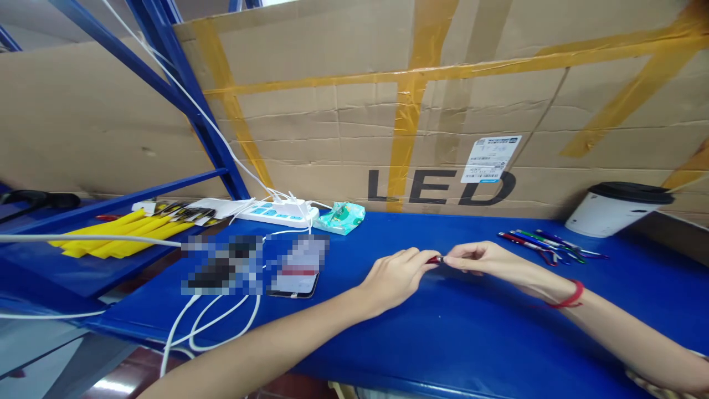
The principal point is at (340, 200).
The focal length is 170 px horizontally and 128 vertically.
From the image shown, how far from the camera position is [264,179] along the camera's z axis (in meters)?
0.50

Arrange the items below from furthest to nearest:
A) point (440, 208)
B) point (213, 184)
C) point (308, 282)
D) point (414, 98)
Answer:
point (213, 184), point (440, 208), point (414, 98), point (308, 282)

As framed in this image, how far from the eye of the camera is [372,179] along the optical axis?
1.498 ft

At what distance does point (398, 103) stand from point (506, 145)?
9.56 inches

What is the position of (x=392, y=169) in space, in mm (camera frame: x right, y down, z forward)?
(127, -101, 430)

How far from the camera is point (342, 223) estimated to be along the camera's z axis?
1.406 ft

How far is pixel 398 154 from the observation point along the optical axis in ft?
1.32

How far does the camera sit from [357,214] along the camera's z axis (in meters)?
0.47

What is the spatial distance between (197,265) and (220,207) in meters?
0.27

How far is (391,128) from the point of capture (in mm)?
367

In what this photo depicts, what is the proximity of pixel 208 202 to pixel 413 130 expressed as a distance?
635 mm

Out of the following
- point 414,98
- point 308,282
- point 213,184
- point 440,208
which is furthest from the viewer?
point 213,184

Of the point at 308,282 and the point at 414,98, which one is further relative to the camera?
the point at 414,98

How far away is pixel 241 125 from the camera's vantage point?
0.41 m

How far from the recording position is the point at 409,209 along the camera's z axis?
19.52 inches

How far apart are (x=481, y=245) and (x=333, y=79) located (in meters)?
0.45

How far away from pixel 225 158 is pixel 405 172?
0.46 m

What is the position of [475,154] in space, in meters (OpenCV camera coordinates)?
(0.286, -0.129, 0.371)

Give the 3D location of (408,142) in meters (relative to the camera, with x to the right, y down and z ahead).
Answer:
(0.149, -0.166, 0.380)

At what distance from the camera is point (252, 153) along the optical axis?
0.46 metres

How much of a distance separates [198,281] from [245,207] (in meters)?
0.25

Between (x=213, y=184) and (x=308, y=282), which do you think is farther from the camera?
(x=213, y=184)
